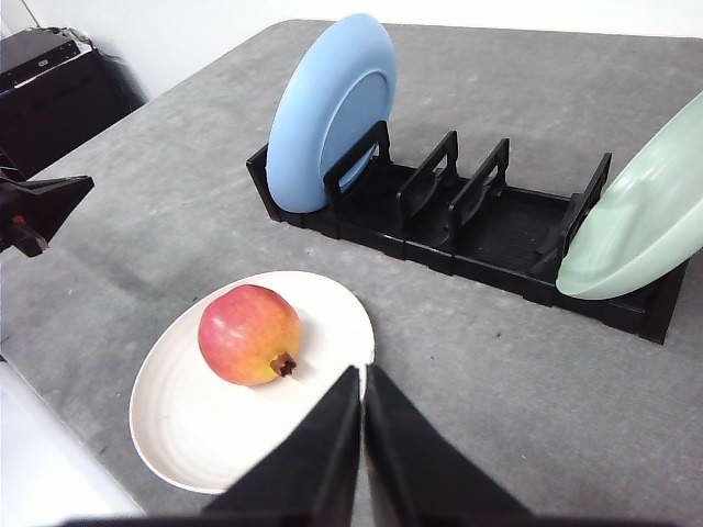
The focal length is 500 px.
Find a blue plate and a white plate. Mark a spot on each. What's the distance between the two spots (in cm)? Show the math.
Blue plate: pixel (341, 90), depth ≈ 42.3 cm
White plate: pixel (201, 428), depth ≈ 39.0 cm
Difference across the image ≈ 29.6 cm
Depth difference = 42.3 − 39.0 = 3.3 cm
Distance = √(difference across the image² + depth difference²) = √(29.6² + 3.3²) = 29.8 cm
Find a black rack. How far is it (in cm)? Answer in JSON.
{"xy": [494, 233], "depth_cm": 46.8}
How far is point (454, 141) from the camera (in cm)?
48.9
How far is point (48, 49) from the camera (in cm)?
148.7
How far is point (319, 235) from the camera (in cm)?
53.3
